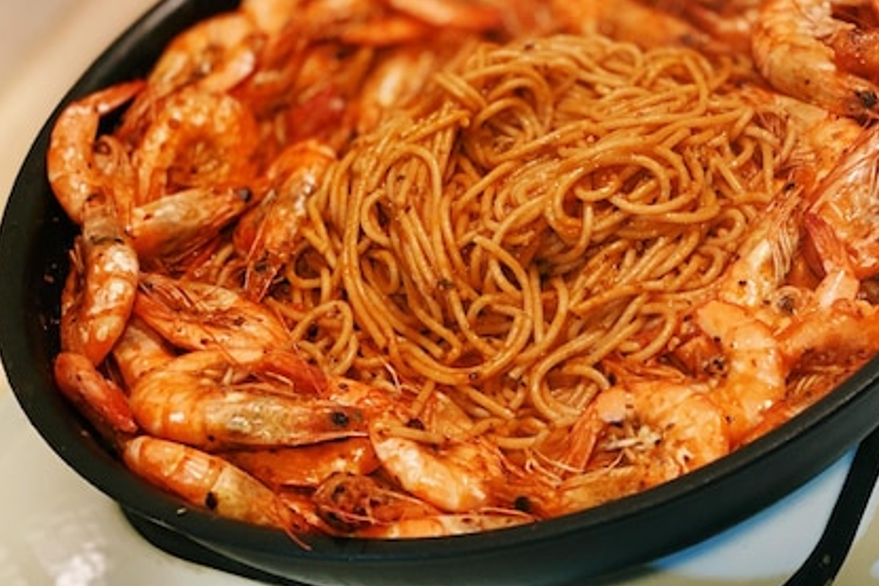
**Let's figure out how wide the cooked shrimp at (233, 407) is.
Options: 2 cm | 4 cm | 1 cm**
2 cm

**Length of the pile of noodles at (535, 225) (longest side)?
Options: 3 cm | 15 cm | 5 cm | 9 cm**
15 cm

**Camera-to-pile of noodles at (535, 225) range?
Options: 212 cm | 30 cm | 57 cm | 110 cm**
57 cm

